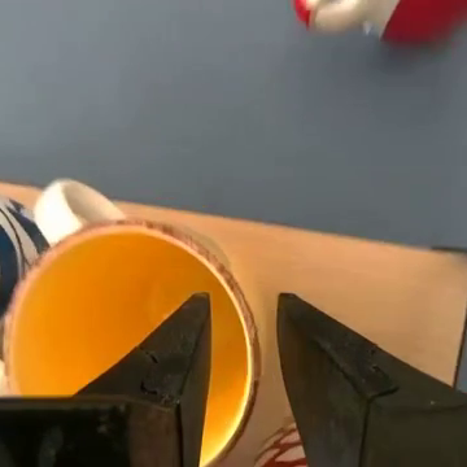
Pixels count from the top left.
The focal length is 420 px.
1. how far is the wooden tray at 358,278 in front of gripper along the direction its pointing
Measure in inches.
4in ahead.
